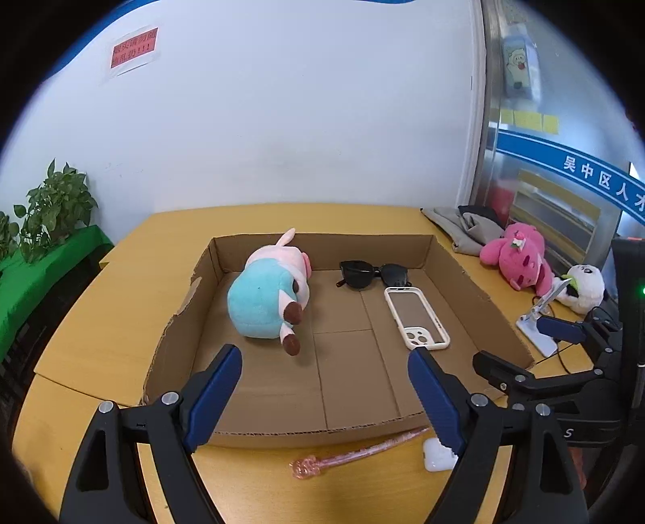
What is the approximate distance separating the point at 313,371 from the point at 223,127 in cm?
82.0

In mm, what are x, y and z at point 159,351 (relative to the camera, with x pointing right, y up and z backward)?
(-173, -76, -211)

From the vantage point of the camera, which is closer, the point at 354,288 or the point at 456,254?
the point at 354,288

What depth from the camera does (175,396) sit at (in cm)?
7.1

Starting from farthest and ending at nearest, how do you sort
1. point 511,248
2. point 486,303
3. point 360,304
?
1. point 511,248
2. point 360,304
3. point 486,303

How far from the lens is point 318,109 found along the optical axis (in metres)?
0.700

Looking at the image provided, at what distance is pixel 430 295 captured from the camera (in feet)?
1.453

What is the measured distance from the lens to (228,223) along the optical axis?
2.315 feet

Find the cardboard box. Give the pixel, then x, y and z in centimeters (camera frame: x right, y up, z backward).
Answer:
(464, 278), at (24.0, 0.1, -37.5)

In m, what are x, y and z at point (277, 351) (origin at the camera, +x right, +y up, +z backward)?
(-0.062, -0.097, -0.318)

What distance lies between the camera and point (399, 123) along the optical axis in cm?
75.2

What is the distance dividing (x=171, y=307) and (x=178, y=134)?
0.686 m

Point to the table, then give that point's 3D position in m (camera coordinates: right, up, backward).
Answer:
(121,282), at (-0.457, -0.008, -0.421)

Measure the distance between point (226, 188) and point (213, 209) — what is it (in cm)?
9.3

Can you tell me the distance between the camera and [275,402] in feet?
0.839

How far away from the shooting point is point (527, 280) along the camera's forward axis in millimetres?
454

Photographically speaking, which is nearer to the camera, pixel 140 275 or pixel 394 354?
pixel 394 354

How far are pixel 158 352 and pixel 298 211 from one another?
0.680 meters

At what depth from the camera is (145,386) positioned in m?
0.172
